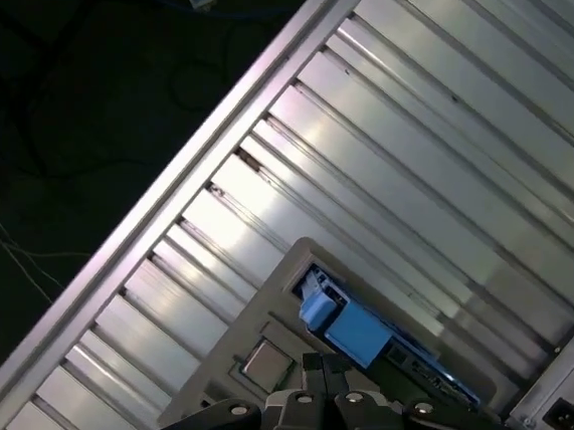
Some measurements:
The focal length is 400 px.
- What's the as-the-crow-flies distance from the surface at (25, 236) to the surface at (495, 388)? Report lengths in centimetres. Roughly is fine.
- approx. 127 cm
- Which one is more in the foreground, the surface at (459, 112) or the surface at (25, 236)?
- the surface at (459, 112)
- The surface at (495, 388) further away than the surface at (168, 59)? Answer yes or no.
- no
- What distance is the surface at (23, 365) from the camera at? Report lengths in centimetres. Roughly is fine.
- approx. 35 cm
